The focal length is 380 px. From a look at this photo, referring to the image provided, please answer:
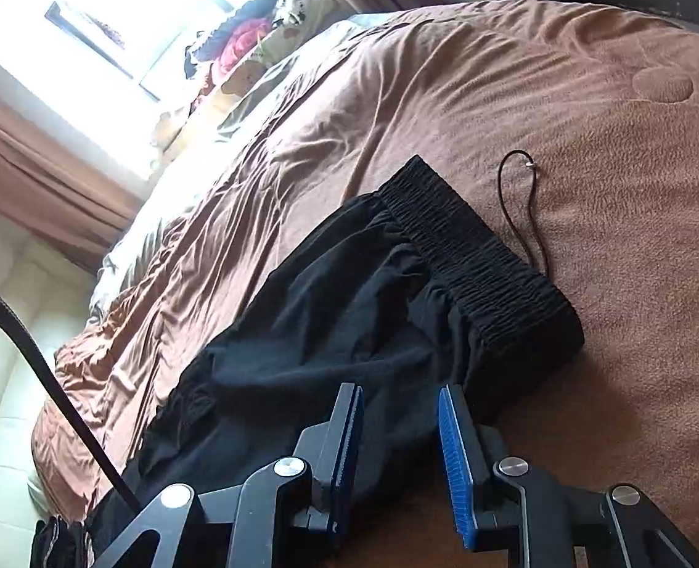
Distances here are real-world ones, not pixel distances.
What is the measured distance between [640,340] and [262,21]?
196.8cm

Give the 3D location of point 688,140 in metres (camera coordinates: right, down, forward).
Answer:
(0.211, -0.099, 0.169)

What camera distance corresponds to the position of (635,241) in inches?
6.86

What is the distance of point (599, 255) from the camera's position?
7.45 inches

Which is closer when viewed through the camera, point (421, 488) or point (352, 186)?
point (421, 488)

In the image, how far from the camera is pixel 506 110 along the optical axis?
0.999ft

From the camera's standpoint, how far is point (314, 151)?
533 millimetres

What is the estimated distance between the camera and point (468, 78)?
0.374 m

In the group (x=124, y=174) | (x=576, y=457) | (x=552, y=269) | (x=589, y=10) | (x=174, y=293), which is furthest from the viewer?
(x=124, y=174)

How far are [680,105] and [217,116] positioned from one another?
1.754m

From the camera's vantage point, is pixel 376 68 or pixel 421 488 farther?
pixel 376 68

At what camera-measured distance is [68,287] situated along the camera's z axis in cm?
162.9

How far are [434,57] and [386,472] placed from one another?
47.2cm

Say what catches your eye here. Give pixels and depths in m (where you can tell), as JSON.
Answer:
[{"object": "blanket", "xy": [682, 253], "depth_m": 0.150}, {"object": "black cable", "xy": [29, 348]}, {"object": "pants", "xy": [343, 303], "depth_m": 0.273}, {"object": "drawstring", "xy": [532, 190], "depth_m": 0.244}]

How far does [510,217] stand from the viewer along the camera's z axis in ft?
0.816

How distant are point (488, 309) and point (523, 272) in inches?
1.10

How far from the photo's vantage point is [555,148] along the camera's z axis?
248 mm

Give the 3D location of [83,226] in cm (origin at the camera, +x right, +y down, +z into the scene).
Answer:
(-133.0, -30.2, 161.1)
